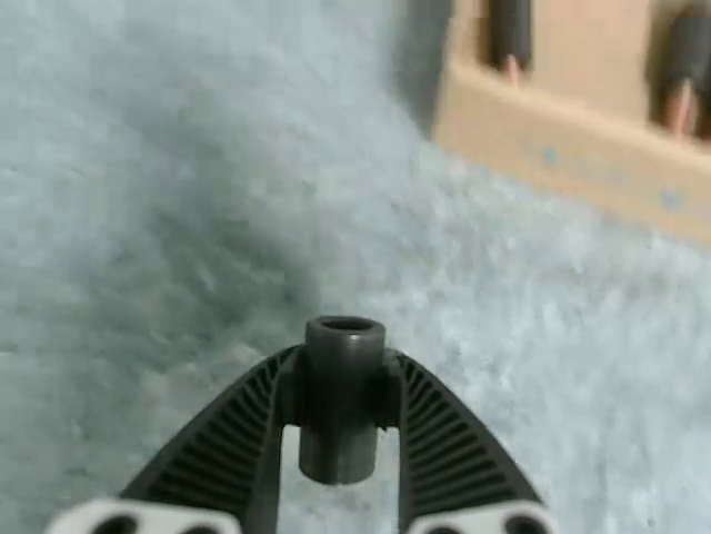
**Question:** Need depth of the spot at x=472, y=118 from the camera. In mm, please. A rough figure will do.
**Answer:** 184

**Question:** depth from camera for the spot at x=154, y=482
In mm, please. A rough figure will do.
**Answer:** 79

**Question:** Distance between the spot at x=154, y=482 and the spot at x=627, y=167 please
In mm, please. A rough figure will do.
**Answer:** 173

**Question:** the depth at the spot at x=289, y=114 in mm? A rough figure will do.
**Answer:** 218

**Question:** I want to know how far the spot at x=677, y=305 is from the camera. In mm, please. A rough figure will do.
**Answer:** 201

**Question:** What's the z-distance of the spot at x=627, y=167 from the camera in mm? A rough figure will do.
**Answer:** 177

**Question:** Guess how far the spot at x=242, y=88 is from the lens. In mm, please. A rough figure will do.
**Answer:** 220

**Question:** I'd like to know the distance between the spot at x=677, y=305 and the spot at x=472, y=118. In mm, please. A rough figure will do.
**Answer:** 111

